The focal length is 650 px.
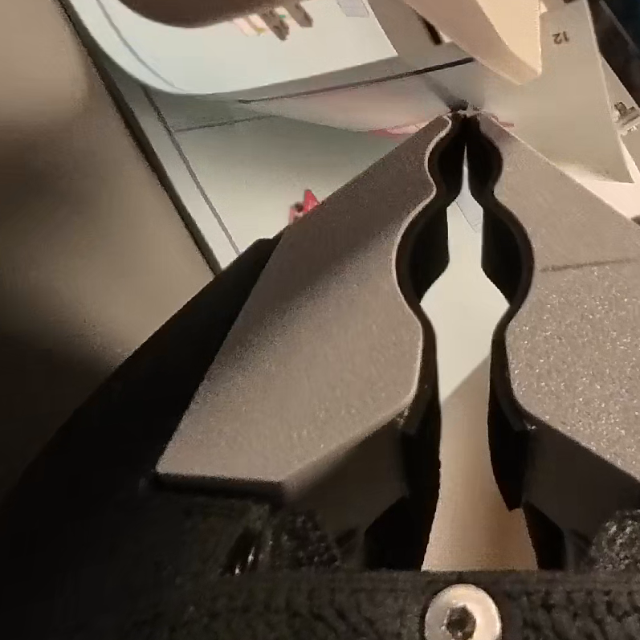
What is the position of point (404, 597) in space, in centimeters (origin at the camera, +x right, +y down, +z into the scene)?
(0.8, 2.1, 5.8)

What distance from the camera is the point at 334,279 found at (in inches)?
3.64

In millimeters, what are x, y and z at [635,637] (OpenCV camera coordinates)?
(25, 24, 52)

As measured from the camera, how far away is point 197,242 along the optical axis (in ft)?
0.526

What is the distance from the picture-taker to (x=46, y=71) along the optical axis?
5.93 inches

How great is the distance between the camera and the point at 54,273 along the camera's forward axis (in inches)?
5.42

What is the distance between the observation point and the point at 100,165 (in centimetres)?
15.1

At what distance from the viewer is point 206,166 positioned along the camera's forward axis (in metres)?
0.166

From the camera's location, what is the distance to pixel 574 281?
0.276 feet

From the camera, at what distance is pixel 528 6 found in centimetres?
9.8

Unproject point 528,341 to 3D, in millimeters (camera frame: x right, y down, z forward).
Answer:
(26, 2, 78)

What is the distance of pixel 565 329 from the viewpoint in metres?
0.079
